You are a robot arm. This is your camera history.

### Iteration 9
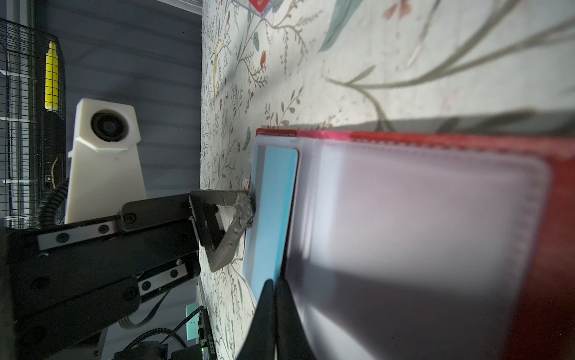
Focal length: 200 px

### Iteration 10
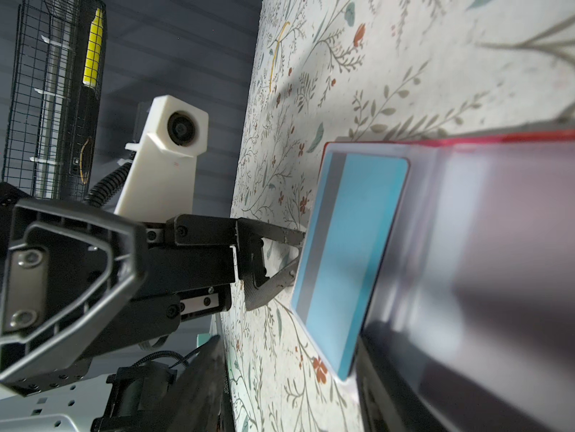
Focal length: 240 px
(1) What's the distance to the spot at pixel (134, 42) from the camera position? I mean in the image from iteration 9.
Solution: 53.7 cm.
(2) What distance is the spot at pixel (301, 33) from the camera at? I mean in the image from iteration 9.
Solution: 10.8 cm.
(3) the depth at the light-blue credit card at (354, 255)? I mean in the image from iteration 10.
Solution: 10.0 cm.
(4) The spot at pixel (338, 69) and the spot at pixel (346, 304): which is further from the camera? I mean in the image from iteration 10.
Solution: The spot at pixel (338, 69).
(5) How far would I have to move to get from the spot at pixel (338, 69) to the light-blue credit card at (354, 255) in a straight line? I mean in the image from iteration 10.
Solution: 12.8 cm.
